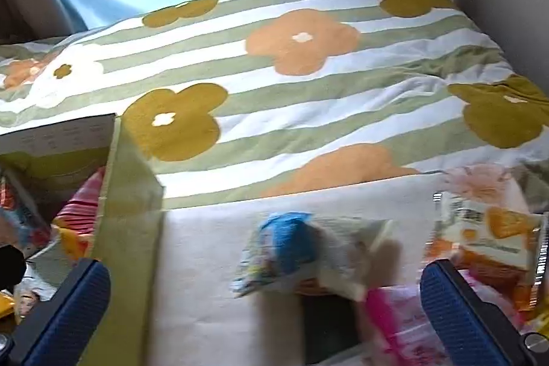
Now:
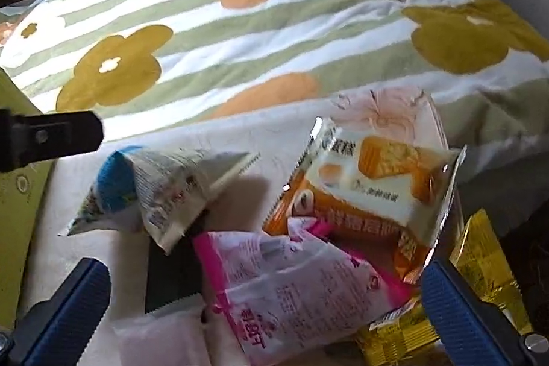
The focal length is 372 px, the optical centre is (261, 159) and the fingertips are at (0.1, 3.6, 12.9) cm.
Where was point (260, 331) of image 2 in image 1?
[430, 362]
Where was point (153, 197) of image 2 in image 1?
[347, 260]
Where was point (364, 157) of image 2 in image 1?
[491, 222]
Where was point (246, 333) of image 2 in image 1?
[416, 365]
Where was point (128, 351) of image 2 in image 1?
out of view
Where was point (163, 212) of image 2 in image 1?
[354, 273]
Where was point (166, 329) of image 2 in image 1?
out of view
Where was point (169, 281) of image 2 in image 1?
[329, 333]
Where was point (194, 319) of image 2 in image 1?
[365, 362]
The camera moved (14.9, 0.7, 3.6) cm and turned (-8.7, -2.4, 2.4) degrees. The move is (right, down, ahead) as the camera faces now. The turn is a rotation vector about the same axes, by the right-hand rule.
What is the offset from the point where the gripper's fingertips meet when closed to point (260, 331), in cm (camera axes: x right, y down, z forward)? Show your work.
Same point in image 1: (430, 362)
Lens distortion: too large to triangulate
Depth ≈ 21.7 cm
Right of the camera ≈ -0.1 cm
Down from the camera ≈ 10.9 cm
From the fingertips = (right, down, depth) - fingertips = (-0.1, 10.9, 21.7) - (0.1, 3.6, 12.9) = (-0.2, 7.3, 8.8) cm
Between the fingers? no
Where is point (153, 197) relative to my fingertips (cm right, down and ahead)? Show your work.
Same point in image 1: (347, 260)
Lens distortion: small
With the camera's turn undone = (347, 260) rotated by (8.7, 2.4, -2.4) degrees = (364, 198)
Disparity in x = 364 - 153 = 211 px
Pixels from centre = 364 - 261 = 103 px
Depth = (focal length · move right - pixels from centre · move ahead) / disparity = (372 · 14.9 - 103 · 3.6) / 211 = (5542.8 - 370.8) / 211 = 5172 / 211 = 24.5 cm
Right of the camera ≈ -7.4 cm
Down from the camera ≈ 2.6 cm
From the fingertips = (right, down, depth) - fingertips = (-7.4, 2.6, 24.5) - (0.1, 3.6, 12.9) = (-7.5, -1.0, 11.6) cm
Between the fingers? no
